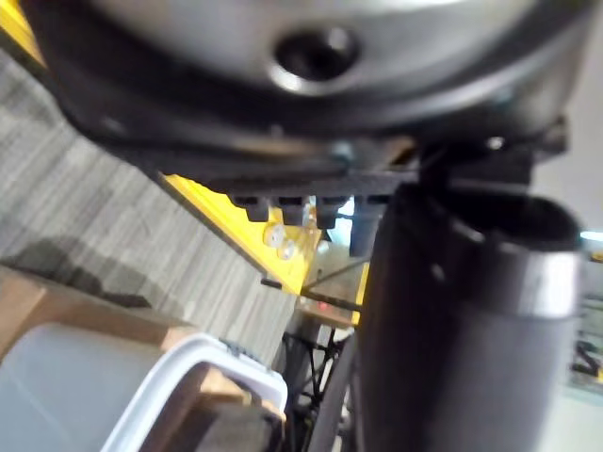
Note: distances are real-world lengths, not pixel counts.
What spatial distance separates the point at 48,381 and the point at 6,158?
1.564 feet

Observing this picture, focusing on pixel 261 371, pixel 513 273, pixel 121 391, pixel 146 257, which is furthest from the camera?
pixel 146 257

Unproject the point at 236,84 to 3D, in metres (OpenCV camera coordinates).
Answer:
(-0.013, -0.026, 0.047)

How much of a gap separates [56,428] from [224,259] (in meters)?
0.954

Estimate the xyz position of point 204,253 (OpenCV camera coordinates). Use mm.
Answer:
(-443, 54, 1138)

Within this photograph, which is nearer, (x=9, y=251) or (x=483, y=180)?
(x=483, y=180)

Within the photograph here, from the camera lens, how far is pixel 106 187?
73.9 centimetres

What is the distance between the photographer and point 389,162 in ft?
0.183

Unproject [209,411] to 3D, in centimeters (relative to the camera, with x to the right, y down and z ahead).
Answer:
(-13.5, 22.1, 36.2)

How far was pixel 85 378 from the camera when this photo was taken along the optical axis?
0.344 meters

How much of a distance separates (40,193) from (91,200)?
0.349 feet

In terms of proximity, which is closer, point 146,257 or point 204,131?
point 204,131

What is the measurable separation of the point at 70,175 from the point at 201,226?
46.2 centimetres

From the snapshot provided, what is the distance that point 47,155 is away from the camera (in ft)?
2.008

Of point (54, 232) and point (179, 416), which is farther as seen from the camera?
point (54, 232)

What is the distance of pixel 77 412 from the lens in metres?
0.324

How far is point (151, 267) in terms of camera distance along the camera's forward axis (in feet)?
2.978

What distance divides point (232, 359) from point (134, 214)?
61.2 cm

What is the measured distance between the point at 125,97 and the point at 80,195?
0.839 metres

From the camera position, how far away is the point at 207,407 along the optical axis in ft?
1.186

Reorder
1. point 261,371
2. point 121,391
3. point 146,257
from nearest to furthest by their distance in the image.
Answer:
point 121,391, point 261,371, point 146,257

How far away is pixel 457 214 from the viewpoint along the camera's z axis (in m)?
0.048

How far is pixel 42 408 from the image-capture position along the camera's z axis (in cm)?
34.8
